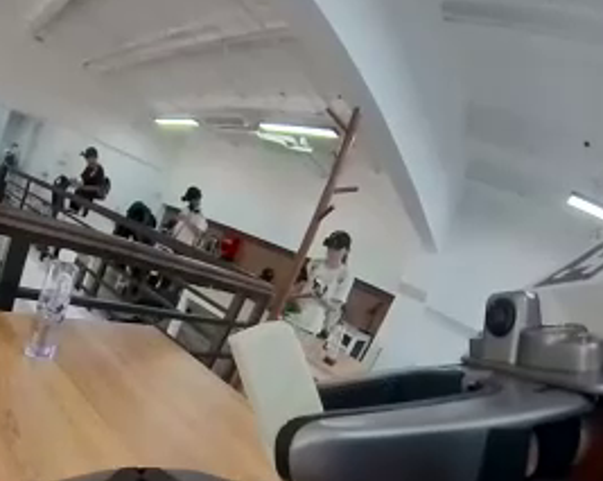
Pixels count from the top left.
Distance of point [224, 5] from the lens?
3.38 meters or so.

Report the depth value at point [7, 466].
I'd say 0.24 meters.

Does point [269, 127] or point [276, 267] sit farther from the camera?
Point [276, 267] is further away.

